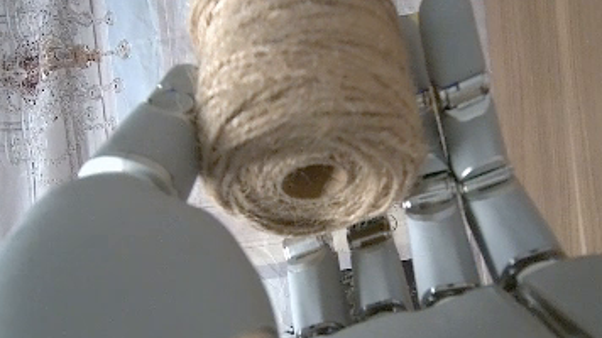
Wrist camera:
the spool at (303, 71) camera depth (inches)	3.3
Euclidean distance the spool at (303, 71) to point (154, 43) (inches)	23.8
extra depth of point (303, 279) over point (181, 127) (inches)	1.4
